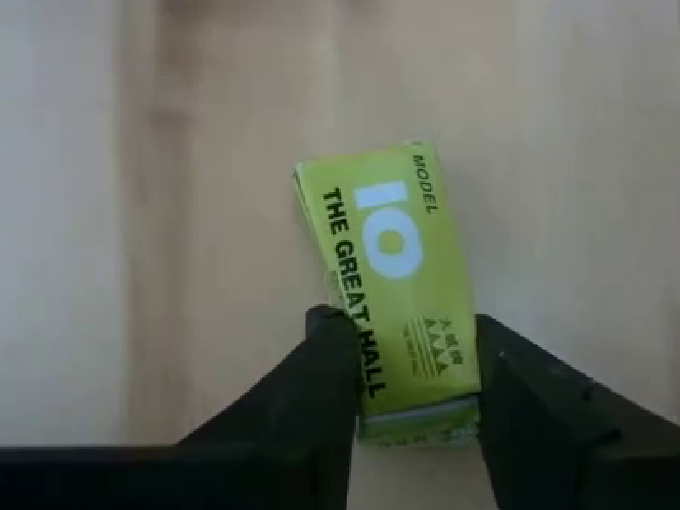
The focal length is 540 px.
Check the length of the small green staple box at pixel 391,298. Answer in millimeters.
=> 59
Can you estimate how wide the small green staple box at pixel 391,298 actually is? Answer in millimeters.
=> 24
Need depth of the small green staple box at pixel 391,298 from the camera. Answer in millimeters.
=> 99
